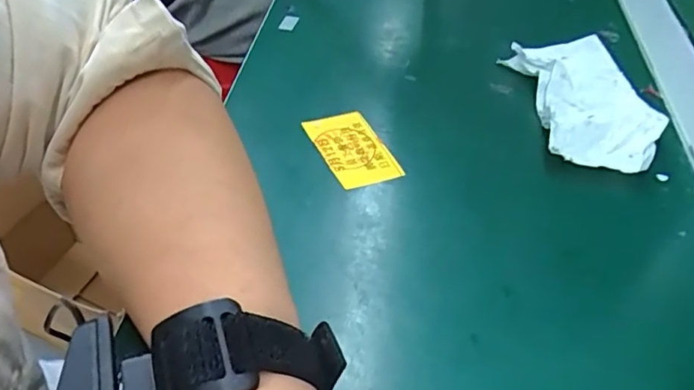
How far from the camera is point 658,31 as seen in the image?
73.9 cm

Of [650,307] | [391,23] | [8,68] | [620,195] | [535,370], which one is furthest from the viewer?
[391,23]

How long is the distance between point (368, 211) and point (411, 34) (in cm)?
24.5

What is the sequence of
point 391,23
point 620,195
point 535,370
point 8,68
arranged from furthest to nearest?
point 391,23 → point 620,195 → point 535,370 → point 8,68

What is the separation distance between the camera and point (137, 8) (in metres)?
0.256

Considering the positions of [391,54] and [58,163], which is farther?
[391,54]

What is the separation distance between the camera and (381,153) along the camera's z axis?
0.347 metres

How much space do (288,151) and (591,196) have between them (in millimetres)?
179

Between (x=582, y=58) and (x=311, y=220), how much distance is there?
242 millimetres

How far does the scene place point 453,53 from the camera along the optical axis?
0.476m

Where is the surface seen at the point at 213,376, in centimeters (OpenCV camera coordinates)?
(-4.2, 5.7, 17.9)

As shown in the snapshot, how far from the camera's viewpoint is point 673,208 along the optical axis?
33.1 cm

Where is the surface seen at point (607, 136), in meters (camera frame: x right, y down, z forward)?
(0.154, -0.035, 0.347)

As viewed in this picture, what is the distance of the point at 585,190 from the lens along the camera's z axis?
1.115 ft

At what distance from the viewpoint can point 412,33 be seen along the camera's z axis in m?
0.501

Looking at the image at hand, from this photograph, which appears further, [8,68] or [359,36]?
[359,36]

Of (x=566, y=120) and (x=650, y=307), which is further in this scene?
(x=566, y=120)

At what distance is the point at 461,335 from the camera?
0.272m

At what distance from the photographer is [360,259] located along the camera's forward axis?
292 mm

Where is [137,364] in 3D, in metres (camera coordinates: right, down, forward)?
(-0.076, 0.062, 0.205)

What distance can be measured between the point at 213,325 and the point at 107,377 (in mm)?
47

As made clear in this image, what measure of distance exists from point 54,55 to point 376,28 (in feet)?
1.073

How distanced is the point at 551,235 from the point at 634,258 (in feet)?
0.146
